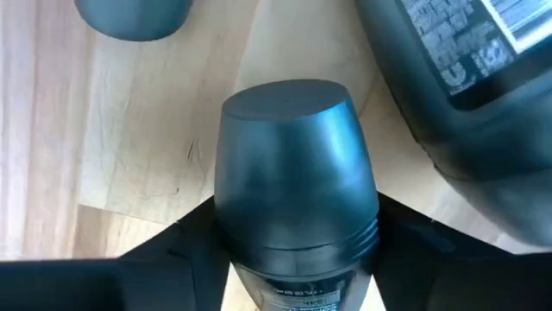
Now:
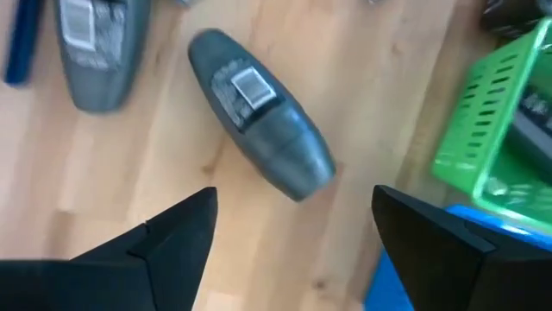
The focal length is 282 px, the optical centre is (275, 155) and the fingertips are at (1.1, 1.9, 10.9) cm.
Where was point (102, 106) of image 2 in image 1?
[144, 30]
